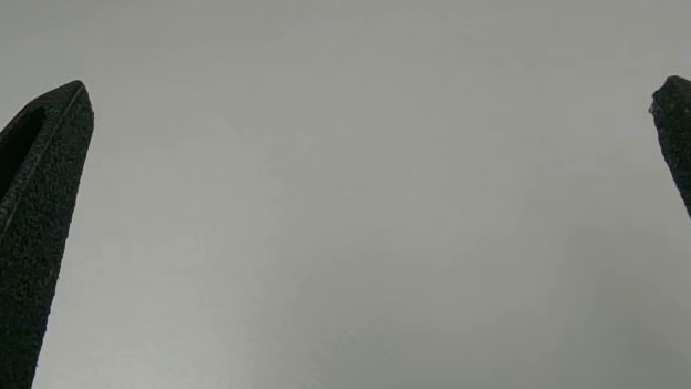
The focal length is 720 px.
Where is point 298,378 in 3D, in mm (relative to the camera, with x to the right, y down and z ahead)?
(-15, 59, 237)

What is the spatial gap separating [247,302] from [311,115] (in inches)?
3.87

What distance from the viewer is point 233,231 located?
0.916 ft

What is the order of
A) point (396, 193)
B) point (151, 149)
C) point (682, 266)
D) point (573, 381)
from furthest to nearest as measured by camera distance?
1. point (151, 149)
2. point (396, 193)
3. point (682, 266)
4. point (573, 381)

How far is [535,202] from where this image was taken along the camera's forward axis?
27.8 cm

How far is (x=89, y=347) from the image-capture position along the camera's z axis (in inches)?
9.84

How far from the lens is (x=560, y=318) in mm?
245

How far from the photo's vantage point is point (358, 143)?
1.004 feet

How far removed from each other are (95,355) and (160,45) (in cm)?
17.7

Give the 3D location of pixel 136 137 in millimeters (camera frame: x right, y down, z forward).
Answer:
(-94, -26, 319)

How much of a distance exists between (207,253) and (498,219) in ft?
0.36

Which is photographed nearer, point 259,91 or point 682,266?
point 682,266

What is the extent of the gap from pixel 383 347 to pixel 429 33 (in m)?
0.17

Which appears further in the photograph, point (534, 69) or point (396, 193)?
point (534, 69)

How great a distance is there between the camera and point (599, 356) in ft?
0.77

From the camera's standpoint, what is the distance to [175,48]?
0.36 meters

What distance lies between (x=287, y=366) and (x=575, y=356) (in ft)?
0.30

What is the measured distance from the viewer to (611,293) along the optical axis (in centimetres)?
25.0

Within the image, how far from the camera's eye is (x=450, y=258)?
26.4 cm

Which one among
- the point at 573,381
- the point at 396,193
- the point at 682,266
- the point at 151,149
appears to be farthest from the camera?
the point at 151,149

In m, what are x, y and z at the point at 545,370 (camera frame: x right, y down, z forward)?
(0.063, 0.055, 0.233)

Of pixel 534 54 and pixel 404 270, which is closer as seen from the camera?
pixel 404 270

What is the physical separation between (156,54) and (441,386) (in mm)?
224
